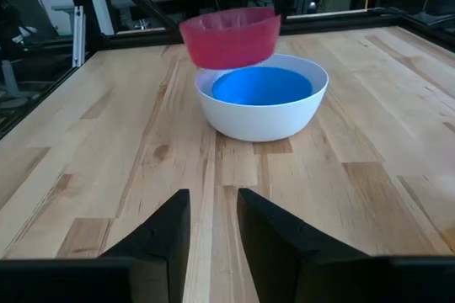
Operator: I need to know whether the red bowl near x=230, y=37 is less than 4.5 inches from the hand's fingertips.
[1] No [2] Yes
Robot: 1
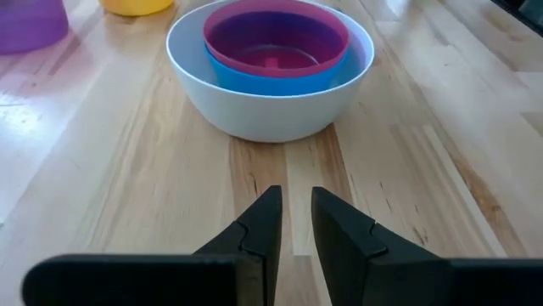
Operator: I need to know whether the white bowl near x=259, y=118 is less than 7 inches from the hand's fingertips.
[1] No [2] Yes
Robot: 2
